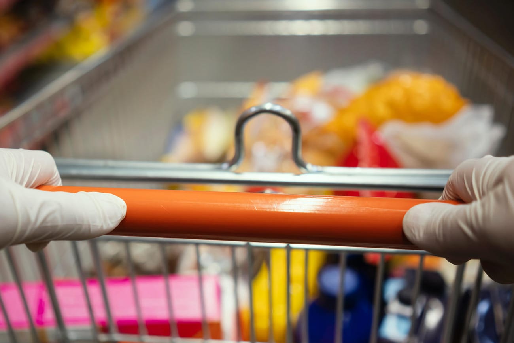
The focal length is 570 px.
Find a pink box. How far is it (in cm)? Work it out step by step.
Position in the image: (147, 304)
Opposite edges: (42, 303), (219, 306)
Span in pixels = √((219 - 42)² + (306 - 303)²) = 177 px
Real span ≈ 17.3 cm
Depth = focal length × real span / span in pixels = 570 × 17.3 / 177 = 55.7 cm
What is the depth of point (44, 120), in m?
0.630
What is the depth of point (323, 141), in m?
0.755
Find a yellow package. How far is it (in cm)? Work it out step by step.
Position in the image: (399, 103)
Opposite edges: (325, 126), (456, 90)
Span in pixels = √((456 - 325)² + (126 - 90)²) = 136 px
Real span ≈ 17.9 cm
Depth = focal length × real span / span in pixels = 570 × 17.9 / 136 = 75.0 cm
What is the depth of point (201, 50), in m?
1.008
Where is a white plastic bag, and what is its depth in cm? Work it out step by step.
Position in the image: (445, 139)
Opposite edges: (389, 147), (505, 129)
Span in pixels = √((505 - 389)² + (147 - 129)²) = 117 px
Real span ≈ 13.9 cm
Depth = focal length × real span / span in pixels = 570 × 13.9 / 117 = 67.7 cm
